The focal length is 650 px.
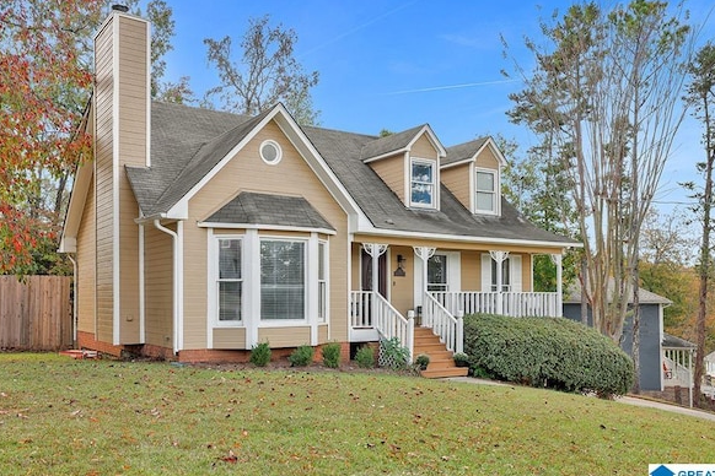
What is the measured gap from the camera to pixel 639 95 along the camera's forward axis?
18.2 metres

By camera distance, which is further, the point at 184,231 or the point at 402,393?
the point at 184,231

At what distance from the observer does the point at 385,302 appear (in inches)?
602

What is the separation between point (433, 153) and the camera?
62.1 ft

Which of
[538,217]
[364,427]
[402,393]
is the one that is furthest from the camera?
[538,217]

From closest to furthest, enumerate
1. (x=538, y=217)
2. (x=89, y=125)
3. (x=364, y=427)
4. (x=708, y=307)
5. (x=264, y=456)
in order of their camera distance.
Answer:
(x=264, y=456) < (x=364, y=427) < (x=89, y=125) < (x=538, y=217) < (x=708, y=307)

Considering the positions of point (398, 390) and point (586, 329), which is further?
point (586, 329)

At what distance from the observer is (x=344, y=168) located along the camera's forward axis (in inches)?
737

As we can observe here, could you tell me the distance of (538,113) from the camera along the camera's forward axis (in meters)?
20.3

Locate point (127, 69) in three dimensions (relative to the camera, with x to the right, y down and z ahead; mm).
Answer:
(-5166, -3788, 14411)

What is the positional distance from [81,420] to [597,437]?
599 centimetres

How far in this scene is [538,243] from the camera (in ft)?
63.1

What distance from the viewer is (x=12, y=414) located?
7178 mm

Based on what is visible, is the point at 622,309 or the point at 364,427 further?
the point at 622,309

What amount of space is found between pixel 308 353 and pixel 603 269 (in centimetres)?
1021

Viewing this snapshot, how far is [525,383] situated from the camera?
1482 centimetres

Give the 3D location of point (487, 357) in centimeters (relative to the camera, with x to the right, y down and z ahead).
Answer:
(296, 274, 1482)

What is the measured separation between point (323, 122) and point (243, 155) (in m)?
18.7

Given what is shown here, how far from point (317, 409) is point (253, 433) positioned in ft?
5.22

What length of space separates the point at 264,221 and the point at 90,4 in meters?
5.29

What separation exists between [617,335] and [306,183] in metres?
11.0

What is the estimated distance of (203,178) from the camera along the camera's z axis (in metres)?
12.8

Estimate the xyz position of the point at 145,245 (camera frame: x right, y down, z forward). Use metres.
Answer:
(-4.67, 0.18, 14.17)
